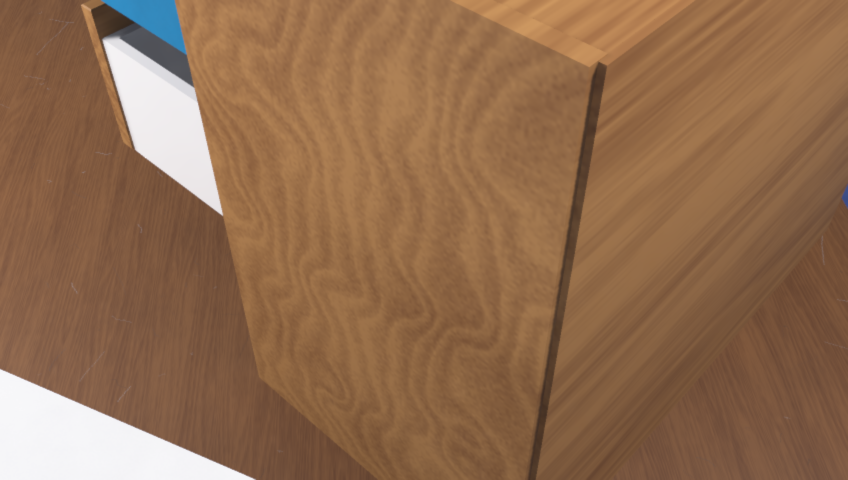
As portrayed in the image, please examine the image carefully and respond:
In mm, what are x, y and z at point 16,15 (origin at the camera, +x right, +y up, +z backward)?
(-486, 268, -1072)

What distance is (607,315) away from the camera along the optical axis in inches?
17.14

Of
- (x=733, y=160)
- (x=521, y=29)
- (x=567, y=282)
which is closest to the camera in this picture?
(x=521, y=29)

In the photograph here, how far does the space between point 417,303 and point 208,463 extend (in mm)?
132

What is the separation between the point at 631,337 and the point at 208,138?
269 millimetres

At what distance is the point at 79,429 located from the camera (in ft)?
1.317

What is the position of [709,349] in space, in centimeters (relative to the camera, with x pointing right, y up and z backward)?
(21.5, -8.3, -67.7)

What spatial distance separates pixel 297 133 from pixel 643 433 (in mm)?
352

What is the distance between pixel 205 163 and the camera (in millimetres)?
599

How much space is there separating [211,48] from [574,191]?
0.746 ft

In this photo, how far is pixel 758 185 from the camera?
535 mm

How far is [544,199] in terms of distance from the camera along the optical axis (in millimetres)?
346

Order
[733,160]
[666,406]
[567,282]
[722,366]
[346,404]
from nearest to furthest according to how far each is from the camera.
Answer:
1. [567,282]
2. [733,160]
3. [346,404]
4. [666,406]
5. [722,366]

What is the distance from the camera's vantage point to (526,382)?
1.405 feet

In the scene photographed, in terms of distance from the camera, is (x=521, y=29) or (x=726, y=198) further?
(x=726, y=198)

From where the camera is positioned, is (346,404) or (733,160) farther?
(346,404)

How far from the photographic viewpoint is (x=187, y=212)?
0.835 m

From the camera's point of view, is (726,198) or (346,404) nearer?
(726,198)

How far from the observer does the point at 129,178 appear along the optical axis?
34.19 inches

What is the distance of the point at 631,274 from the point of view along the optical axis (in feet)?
1.415

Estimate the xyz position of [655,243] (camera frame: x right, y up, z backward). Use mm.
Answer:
(112, -2, -436)

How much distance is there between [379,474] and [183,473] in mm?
267

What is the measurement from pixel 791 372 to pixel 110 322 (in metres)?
0.551
